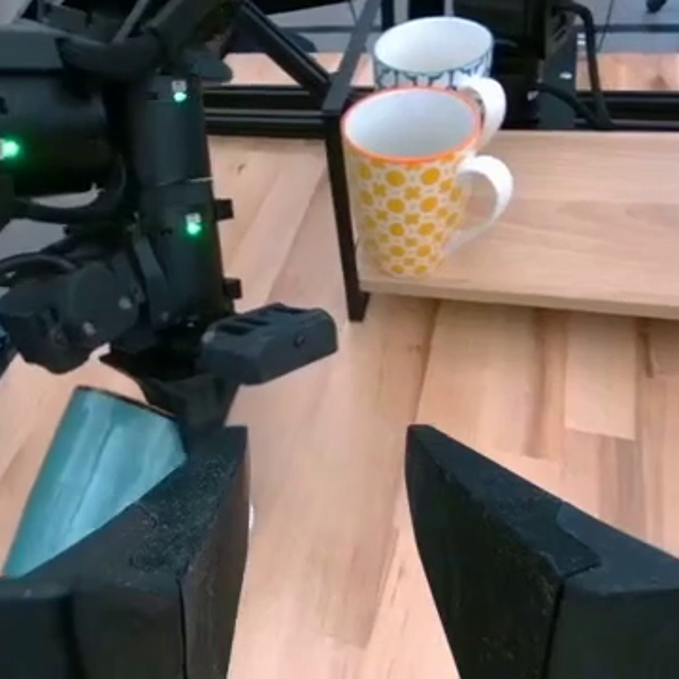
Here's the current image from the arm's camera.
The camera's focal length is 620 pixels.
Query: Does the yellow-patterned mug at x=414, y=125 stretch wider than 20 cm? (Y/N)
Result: N
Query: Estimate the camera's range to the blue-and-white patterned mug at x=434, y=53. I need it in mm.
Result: 427 mm
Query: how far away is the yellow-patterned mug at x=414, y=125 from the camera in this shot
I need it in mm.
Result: 397 mm
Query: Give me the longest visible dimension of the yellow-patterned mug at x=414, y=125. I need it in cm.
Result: 11.2 cm
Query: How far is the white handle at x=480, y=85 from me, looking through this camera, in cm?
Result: 41.0 cm
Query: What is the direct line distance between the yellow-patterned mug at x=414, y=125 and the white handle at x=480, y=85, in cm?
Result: 5.8 cm
